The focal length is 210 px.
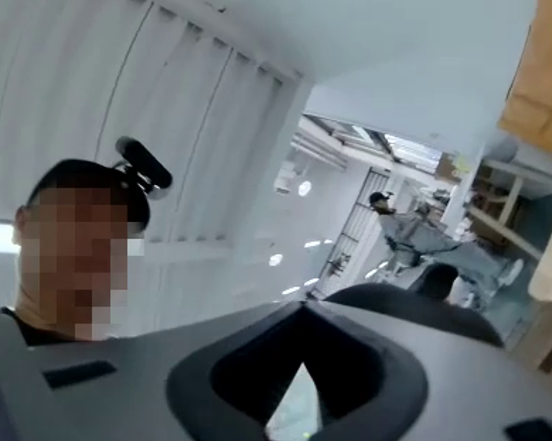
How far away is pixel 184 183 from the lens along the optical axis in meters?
1.873

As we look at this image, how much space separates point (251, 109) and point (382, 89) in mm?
1229

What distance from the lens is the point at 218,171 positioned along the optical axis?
6.709ft

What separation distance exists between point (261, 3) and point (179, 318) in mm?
3213

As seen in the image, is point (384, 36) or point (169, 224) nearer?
point (384, 36)

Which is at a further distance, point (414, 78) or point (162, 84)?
point (162, 84)

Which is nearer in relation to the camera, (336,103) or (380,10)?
(380,10)

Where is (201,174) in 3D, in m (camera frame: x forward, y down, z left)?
(1.945, -0.421, 0.705)

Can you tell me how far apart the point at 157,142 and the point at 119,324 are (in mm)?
1939

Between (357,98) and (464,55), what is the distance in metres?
1.267

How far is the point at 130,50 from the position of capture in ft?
3.460

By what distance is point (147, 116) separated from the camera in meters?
1.390

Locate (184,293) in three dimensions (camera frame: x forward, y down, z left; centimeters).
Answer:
(243.0, 86.6, 107.7)

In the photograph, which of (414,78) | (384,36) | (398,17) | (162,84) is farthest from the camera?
(162,84)

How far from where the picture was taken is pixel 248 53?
1.462 metres

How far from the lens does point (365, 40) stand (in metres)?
0.880

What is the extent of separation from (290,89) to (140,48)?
137.4cm

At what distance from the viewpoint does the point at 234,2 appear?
94.0 centimetres

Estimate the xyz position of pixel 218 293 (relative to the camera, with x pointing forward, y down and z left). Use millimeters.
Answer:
(2573, 893, 705)

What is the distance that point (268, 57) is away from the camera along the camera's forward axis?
4.992 feet

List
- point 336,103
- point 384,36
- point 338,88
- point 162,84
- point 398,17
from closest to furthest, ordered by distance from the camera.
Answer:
point 398,17 < point 384,36 < point 162,84 < point 338,88 < point 336,103

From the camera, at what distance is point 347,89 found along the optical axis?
1.680 meters

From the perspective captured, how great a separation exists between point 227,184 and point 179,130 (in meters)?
0.746
